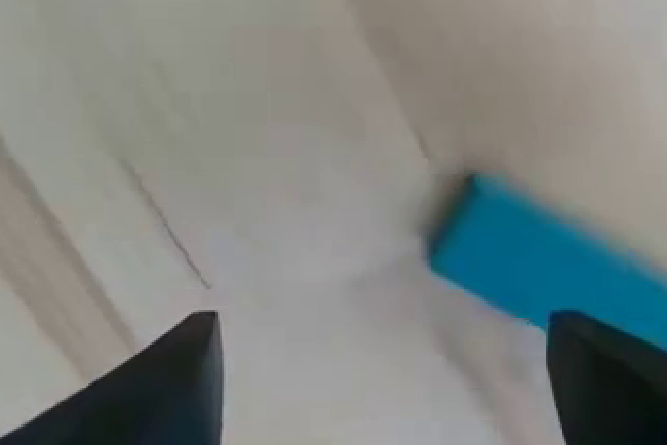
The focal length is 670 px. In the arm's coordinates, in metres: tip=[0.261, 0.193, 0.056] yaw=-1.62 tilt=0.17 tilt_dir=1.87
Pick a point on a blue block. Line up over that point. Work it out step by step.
Blue block: at (518, 255)
Going straight down, the gripper lands at: (413, 209)
Error right in the image ≈ 0.025 m
Error up in the image ≈ -0.009 m
Image right, in the arm's axes = (cos(yaw), sin(yaw)) = (cos(-1.62), sin(-1.62)) = (-0.049, -0.999)
Image up, in the arm's axes = (-sin(yaw), cos(yaw)) = (0.999, -0.049)
Move = error right · image right + error up · image up = 0.025 · (-0.049, -0.999) + (-0.009) · (0.999, -0.049) = (-0.010, -0.025) m
Target = tip + move = (0.261, 0.193) + (-0.010, -0.025) = (0.251, 0.168) m
Distance to move = √((-0.010)² + (-0.025)²) = 0.027 m
Lined up to begin with (within 0.02 m)? 0.027 ≥ 0.02, so no
